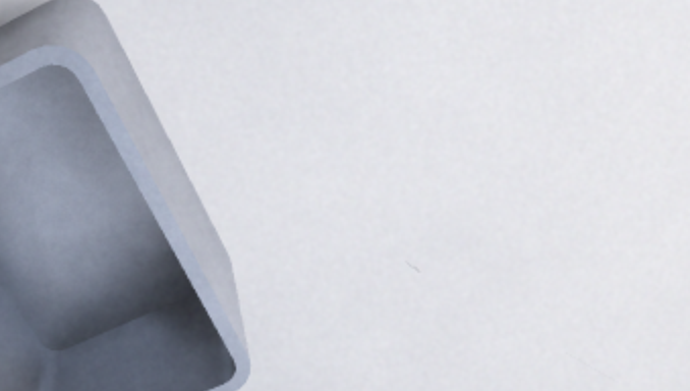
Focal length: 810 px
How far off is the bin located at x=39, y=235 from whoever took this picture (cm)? Its depth is about 24.4 centimetres.
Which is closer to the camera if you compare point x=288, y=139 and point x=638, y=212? That's point x=288, y=139.
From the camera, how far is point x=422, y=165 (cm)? That's 26.7 centimetres.
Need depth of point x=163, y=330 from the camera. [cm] It's 25.1 centimetres away.
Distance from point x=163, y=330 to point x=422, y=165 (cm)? approx 9.7 centimetres
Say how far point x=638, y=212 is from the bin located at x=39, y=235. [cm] My estimate is 19.6 centimetres.
